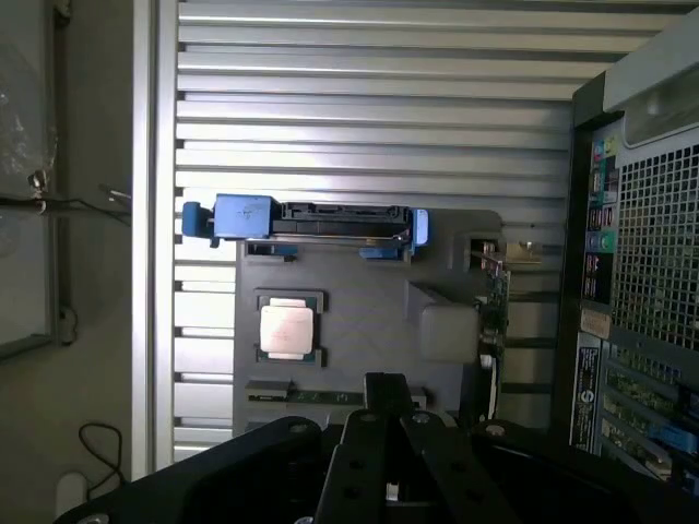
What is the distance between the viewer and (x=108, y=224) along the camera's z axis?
1207 mm

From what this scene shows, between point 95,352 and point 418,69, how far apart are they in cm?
125.4

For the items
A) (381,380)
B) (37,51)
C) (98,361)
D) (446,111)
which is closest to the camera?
(381,380)

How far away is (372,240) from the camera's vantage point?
21.1cm

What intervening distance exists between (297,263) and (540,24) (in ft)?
0.912

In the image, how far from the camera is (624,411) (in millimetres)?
308

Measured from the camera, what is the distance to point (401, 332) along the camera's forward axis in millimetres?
356

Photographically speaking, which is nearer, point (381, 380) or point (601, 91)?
point (381, 380)

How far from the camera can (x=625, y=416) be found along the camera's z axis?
12.08 inches

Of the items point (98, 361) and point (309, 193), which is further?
point (98, 361)

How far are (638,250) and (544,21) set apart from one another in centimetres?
20.4

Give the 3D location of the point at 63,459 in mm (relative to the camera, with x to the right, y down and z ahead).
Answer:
(-848, 572, 1265)

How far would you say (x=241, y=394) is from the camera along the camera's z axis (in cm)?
36.4

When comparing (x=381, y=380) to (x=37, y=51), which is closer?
(x=381, y=380)

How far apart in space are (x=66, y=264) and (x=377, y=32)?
1.218 metres

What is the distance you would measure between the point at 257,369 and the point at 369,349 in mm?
96

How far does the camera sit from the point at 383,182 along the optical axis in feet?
1.178

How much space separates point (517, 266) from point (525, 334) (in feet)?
0.190

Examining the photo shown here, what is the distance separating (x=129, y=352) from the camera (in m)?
1.234

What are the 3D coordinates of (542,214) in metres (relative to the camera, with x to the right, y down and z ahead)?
(0.161, -0.044, 0.356)

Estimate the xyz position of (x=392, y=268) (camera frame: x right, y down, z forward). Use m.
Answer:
(0.036, 0.001, 0.354)

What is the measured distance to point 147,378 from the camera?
37.1 cm

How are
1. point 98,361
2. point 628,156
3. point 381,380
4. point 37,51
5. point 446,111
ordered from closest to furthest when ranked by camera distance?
point 381,380, point 628,156, point 446,111, point 37,51, point 98,361
